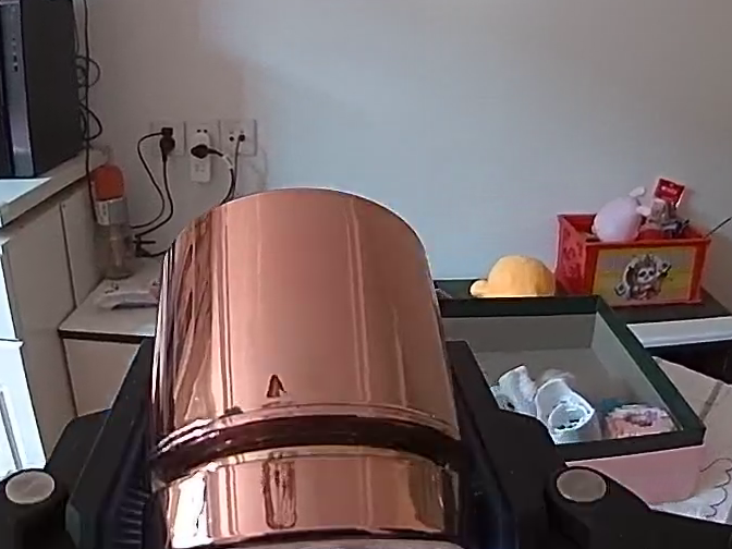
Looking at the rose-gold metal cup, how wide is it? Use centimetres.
4.1 cm
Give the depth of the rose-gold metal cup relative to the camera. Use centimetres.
7.8 cm
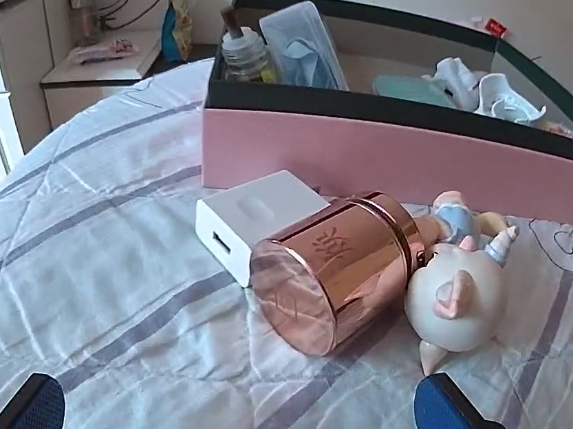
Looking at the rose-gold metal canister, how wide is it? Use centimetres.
4.2 cm
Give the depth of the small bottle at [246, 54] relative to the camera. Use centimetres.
20.9 cm
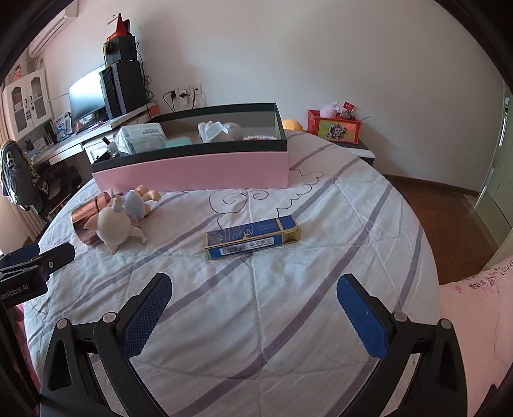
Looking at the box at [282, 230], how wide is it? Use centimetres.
2.3 cm
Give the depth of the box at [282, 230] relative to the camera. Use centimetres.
15.9 cm
